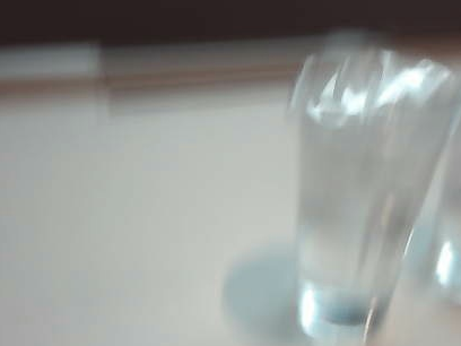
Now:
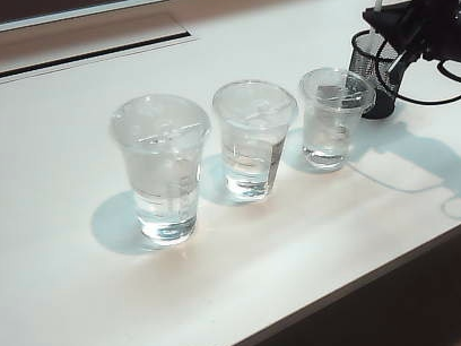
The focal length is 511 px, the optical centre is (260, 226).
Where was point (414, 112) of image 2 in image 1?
out of view
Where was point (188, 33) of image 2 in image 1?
hidden
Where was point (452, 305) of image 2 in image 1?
out of view
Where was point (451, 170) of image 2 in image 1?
out of view
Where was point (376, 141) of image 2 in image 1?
out of view
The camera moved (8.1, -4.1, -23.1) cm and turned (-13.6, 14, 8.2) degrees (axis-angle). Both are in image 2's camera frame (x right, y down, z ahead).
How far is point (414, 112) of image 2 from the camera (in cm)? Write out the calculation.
Same point in image 1: out of view, so can't triangulate
Depth: about 81.2 cm
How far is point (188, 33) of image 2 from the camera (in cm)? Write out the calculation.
Same point in image 1: hidden, so can't triangulate
Depth: about 91.8 cm
